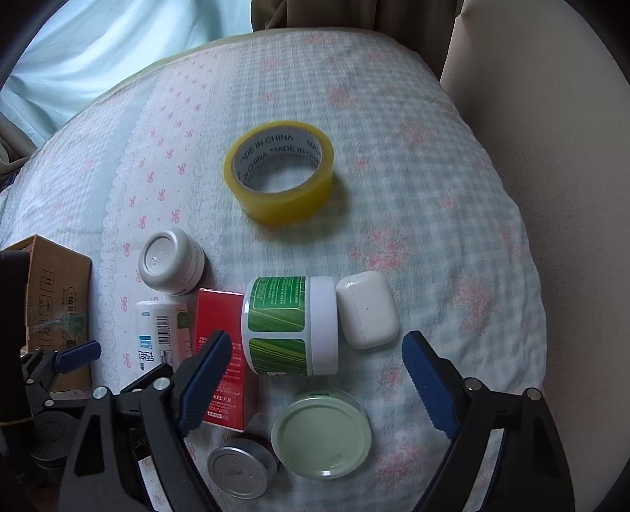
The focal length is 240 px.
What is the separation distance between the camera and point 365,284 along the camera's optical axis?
178 mm

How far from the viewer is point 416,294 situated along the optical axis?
18.7 centimetres

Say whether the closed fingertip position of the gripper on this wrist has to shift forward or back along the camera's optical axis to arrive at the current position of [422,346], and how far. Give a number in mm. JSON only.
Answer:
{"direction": "back", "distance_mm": 32}

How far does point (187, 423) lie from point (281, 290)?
9.3cm

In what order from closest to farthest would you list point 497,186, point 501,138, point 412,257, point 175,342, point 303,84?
point 175,342 < point 412,257 < point 497,186 < point 303,84 < point 501,138

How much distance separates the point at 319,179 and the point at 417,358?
0.141 m

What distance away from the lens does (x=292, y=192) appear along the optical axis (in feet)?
0.570

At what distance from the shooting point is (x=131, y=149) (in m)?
0.243

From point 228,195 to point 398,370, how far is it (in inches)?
8.64

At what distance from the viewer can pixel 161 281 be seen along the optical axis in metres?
0.157

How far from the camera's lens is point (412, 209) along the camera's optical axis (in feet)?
0.674

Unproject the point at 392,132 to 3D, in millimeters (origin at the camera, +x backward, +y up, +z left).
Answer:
(-230, 154, -87)

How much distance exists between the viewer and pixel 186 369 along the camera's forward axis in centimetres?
8.1

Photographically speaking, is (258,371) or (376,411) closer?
(258,371)

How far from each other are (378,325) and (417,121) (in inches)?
9.75

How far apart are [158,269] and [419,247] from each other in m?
0.216

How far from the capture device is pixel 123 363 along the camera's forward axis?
0.594ft

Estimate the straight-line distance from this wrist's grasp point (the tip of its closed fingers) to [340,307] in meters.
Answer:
0.055

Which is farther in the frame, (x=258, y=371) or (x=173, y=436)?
(x=258, y=371)

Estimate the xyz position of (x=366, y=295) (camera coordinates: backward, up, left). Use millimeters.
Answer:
(-176, -20, -38)

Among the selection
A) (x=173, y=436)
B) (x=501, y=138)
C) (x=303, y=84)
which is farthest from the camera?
(x=501, y=138)

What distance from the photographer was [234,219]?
211 mm

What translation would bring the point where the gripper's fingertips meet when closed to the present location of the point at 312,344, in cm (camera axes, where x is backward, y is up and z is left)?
(-0.1, -0.5, 0.2)

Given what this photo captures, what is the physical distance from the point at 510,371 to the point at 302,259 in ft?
0.764

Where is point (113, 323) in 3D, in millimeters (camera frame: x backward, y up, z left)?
(-191, -59, 220)

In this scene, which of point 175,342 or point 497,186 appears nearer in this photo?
point 175,342

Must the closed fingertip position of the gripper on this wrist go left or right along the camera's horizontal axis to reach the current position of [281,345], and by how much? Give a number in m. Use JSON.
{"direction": "left", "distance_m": 0.020}
